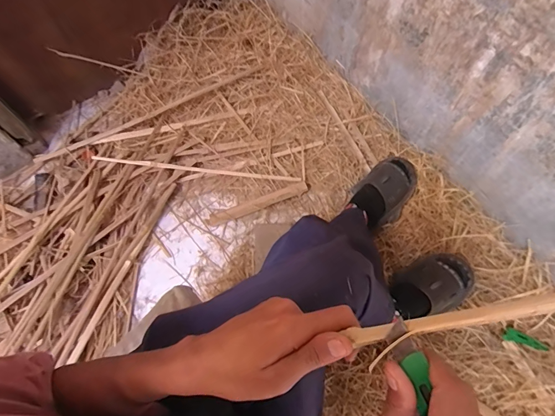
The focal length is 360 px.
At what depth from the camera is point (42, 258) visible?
40.03 inches

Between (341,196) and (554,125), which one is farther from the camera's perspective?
(341,196)

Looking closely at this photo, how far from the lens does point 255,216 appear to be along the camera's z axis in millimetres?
1084

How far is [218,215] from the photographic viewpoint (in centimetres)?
109.1

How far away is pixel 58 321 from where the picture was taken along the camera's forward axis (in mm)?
959

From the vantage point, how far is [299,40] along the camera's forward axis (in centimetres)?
111.0

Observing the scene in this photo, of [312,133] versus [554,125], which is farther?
[312,133]

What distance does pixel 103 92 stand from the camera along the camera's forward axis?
128.8 centimetres

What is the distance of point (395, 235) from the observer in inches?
39.63

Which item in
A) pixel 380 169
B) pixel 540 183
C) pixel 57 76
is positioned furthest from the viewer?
pixel 57 76

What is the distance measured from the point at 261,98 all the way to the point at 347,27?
34.5 cm

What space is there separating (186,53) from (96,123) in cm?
39.2

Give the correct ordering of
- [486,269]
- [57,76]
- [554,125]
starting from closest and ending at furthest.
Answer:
[554,125]
[486,269]
[57,76]

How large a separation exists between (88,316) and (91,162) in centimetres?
46.9

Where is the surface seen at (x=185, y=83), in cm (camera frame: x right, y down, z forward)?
(-31.2, -42.1, 122.8)

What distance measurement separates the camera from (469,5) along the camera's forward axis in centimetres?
68.4

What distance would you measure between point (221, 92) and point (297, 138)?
0.987 feet

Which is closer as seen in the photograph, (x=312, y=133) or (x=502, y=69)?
(x=502, y=69)

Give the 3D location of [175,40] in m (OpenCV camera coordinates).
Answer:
(-0.358, -0.587, 1.271)

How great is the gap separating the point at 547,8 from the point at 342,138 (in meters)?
0.586

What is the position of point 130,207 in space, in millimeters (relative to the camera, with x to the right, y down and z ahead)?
(-441, -1, 1089)

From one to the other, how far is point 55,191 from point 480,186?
121.2cm

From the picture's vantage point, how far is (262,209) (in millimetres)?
1082
